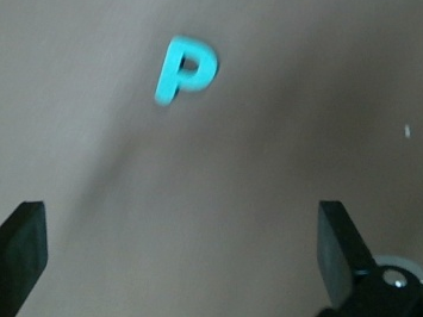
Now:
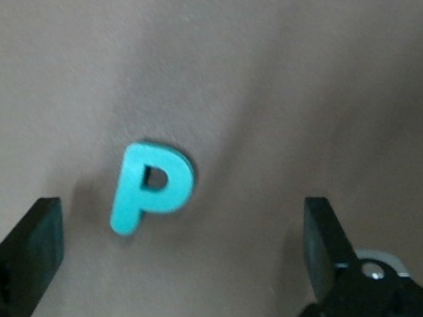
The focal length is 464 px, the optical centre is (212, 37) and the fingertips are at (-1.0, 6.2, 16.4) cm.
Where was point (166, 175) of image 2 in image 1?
[197, 64]
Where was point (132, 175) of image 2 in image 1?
[173, 61]
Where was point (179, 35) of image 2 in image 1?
out of view
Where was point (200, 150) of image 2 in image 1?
[223, 46]
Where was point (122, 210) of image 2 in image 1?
[163, 86]
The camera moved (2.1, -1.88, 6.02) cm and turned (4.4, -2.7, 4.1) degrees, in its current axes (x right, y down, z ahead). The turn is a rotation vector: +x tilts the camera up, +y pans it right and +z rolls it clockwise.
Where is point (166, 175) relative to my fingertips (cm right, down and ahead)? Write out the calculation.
In image 1: (197, 64)
Lens distortion: small
Without the rotation = (197, 64) rotated by (-4.4, 2.7, -4.1) degrees = (222, 100)
Shift in y = 100 - 175 = -75 px
Pixels from centre = 100 - 37 = 63 px
Depth = (focal length * move down - pixels from centre * move ahead) / shift = (464 * (-1.88) - 63 * 6.02) / (-75) = (-872.32 - 379.26) / (-75) = -1251.58 / (-75) = 16.7 cm
Right of the camera = (x - centre x) * depth / focal length = (166 - 212) * 16.7 / 464 = -1.7 cm
Down from the camera = (y - centre y) * depth / focal length = (175 - 37) * 16.7 / 464 = 5.0 cm
Offset = (right, down, depth) - fingertips = (-1.7, 5.0, 16.7) - (-1.0, 6.2, 16.4) = (-0.7, -1.2, 0.3) cm
Between the fingers? maybe
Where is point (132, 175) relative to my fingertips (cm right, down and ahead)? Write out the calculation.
In image 1: (173, 61)
Lens distortion: small
Without the rotation = (173, 61) rotated by (-4.4, 2.7, -4.1) degrees = (198, 99)
Shift in y = 99 - 175 = -76 px
Pixels from centre = 99 - 37 = 62 px
Depth = (focal length * move down - pixels from centre * move ahead) / shift = (464 * (-1.88) - 62 * 6.02) / (-76) = (-872.32 - 373.24) / (-76) = -1245.56 / (-76) = 16.4 cm
Right of the camera = (x - centre x) * depth / focal length = (132 - 212) * 16.4 / 464 = -2.8 cm
Down from the camera = (y - centre y) * depth / focal length = (175 - 37) * 16.4 / 464 = 4.9 cm
Offset = (right, down, depth) - fingertips = (-2.8, 4.9, 16.4) - (-1.0, 6.2, 16.4) = (-1.8, -1.3, 0.0) cm
Between the fingers? maybe
